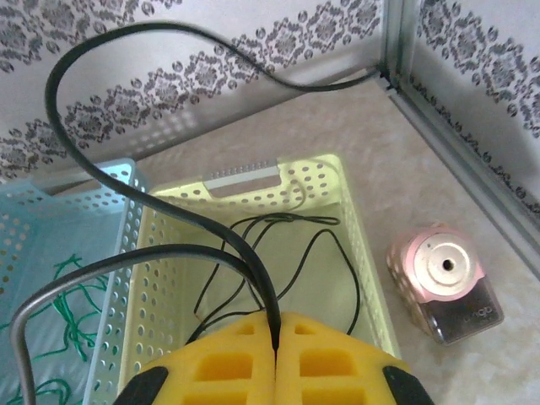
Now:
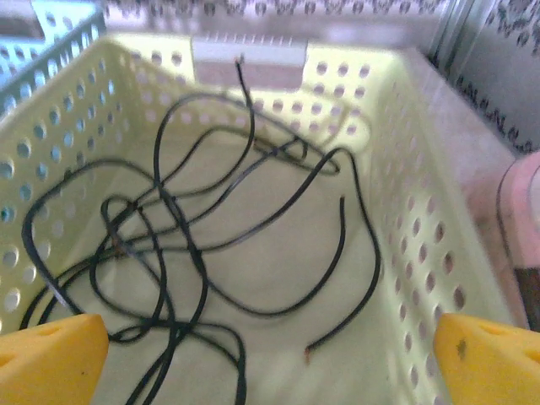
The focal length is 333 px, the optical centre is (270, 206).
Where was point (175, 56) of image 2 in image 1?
[195, 191]
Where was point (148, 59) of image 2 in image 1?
[179, 196]
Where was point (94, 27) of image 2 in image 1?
[138, 182]
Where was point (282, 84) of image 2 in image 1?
[269, 185]
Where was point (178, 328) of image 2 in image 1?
hidden
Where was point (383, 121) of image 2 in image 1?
[341, 194]
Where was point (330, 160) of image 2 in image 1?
[316, 217]
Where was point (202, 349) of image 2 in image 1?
hidden
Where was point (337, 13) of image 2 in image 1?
[294, 64]
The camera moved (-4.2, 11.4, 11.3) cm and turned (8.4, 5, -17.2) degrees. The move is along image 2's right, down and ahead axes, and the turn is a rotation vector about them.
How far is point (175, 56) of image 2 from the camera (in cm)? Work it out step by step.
Match in image 1: (195, 191)
Lens distortion: small
With the camera's turn undone = (195, 191) rotated by (-8.4, -5, 17.2) degrees = (165, 213)
Disparity in y = 213 - 56 = 157 px
Pixels from centre = 213 - 206 = 7 px
Depth = (focal length * move down - pixels from centre * move ahead) / disparity = (333 * 11.4 - 7 * 11.3) / 157 = (3796.2 - 79.1) / 157 = 3717.1 / 157 = 23.7 cm
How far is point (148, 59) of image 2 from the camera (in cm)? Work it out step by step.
Match in image 1: (179, 196)
Lens distortion: small
With the camera's turn undone = (179, 196) rotated by (-8.4, -5, 17.2) degrees = (147, 213)
Disparity in y = 213 - 59 = 154 px
Pixels from centre = 213 - 206 = 7 px
Depth = (focal length * move down - pixels from centre * move ahead) / disparity = (333 * 11.4 - 7 * 11.3) / 154 = (3796.2 - 79.1) / 154 = 3717.1 / 154 = 24.1 cm
